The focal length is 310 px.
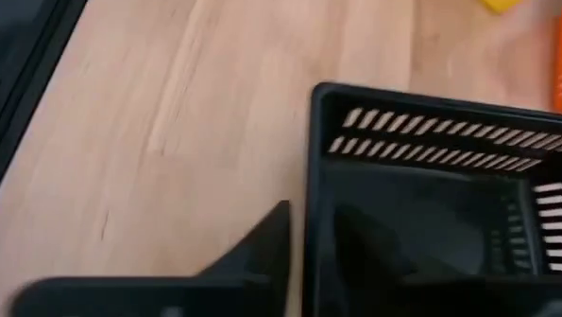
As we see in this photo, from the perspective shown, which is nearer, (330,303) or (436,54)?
(330,303)

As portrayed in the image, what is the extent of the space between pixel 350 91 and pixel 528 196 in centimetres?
12.7

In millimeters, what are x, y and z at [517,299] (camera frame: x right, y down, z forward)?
(28, 17, 35)

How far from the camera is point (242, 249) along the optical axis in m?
0.07

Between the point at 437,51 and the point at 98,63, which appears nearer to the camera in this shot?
the point at 98,63

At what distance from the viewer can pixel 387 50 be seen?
182 mm

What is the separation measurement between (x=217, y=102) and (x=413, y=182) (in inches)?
4.24

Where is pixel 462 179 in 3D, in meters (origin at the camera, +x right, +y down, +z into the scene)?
(0.095, 0.011, 0.157)

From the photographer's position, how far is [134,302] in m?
0.04

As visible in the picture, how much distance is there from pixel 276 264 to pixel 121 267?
0.10 m

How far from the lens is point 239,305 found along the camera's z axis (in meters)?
0.04

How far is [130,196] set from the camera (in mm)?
141

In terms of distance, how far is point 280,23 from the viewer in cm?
17.7

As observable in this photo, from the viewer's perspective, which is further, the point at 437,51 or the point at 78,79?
the point at 437,51

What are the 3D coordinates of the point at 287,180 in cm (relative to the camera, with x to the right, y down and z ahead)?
(0.3, 1.1, 15.3)

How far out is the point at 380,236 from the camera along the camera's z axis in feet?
0.25

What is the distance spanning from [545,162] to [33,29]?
260 millimetres

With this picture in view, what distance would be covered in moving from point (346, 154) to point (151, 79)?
105 mm

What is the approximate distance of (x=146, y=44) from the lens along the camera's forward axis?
16.3 cm

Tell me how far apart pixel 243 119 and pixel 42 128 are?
0.09 m

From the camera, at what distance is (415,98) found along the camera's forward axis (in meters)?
0.10
